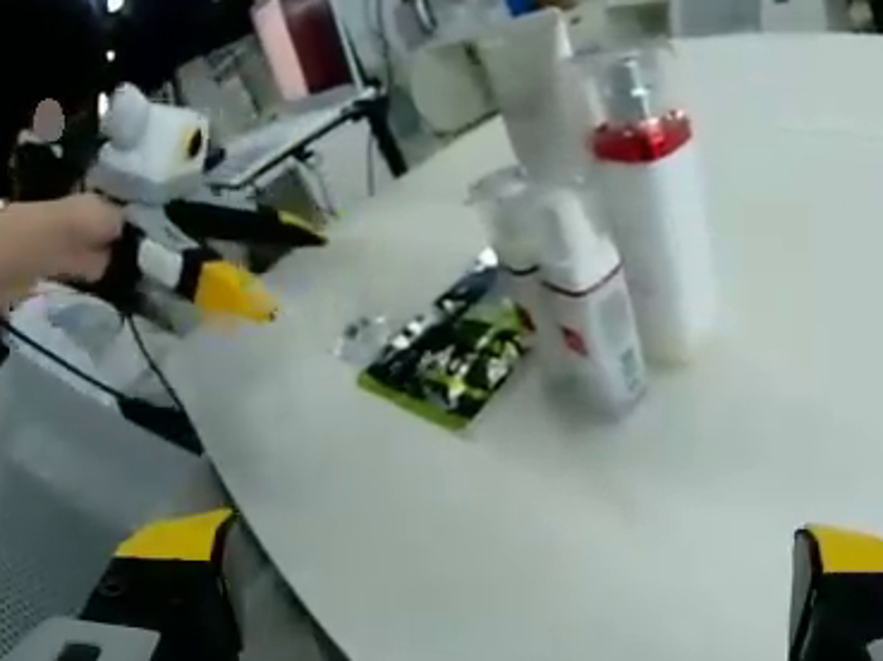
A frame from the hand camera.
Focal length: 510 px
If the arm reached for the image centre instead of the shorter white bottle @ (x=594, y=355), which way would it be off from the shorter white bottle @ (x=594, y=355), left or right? left
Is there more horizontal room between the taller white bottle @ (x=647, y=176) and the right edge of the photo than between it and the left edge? no
